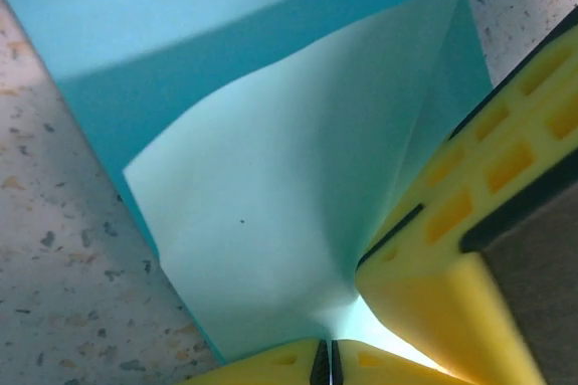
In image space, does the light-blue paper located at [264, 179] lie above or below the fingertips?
Above

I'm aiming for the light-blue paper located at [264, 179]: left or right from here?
Left

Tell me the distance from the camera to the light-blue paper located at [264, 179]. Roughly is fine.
About 0.08 metres

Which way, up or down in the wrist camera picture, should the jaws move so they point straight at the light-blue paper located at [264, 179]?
Up

